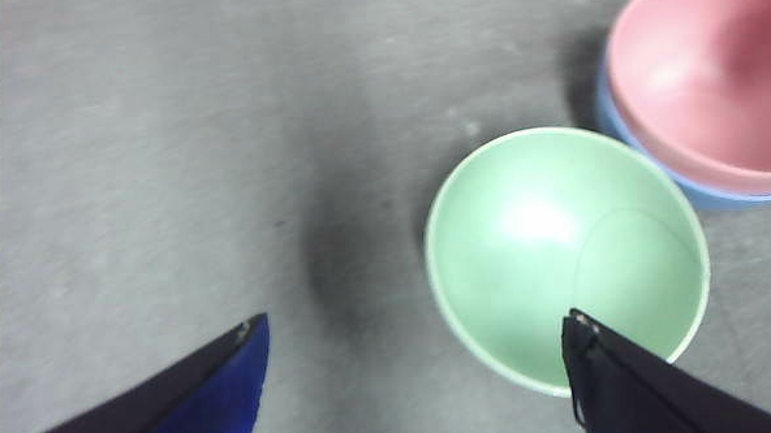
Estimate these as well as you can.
Query: What's the forward offset of the green bowl at x=564, y=256 from the fingertips along the tool axis in millimetres?
Result: approximately 236 mm
Query: Compared with the jaws, is the green bowl at x=564, y=256 on the left or the right?
Result: right
